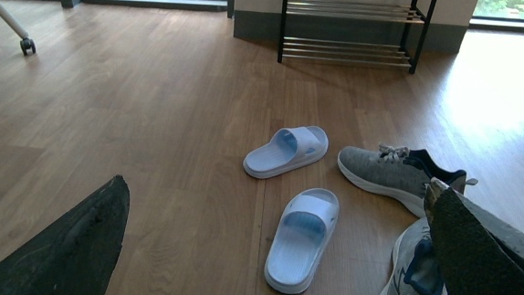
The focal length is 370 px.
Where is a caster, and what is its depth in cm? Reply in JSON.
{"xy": [26, 43], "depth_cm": 138.3}
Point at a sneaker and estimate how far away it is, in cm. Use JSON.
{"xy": [400, 173], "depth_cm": 73.1}
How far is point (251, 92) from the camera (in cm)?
110.1
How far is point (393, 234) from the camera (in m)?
0.677
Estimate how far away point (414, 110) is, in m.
1.023
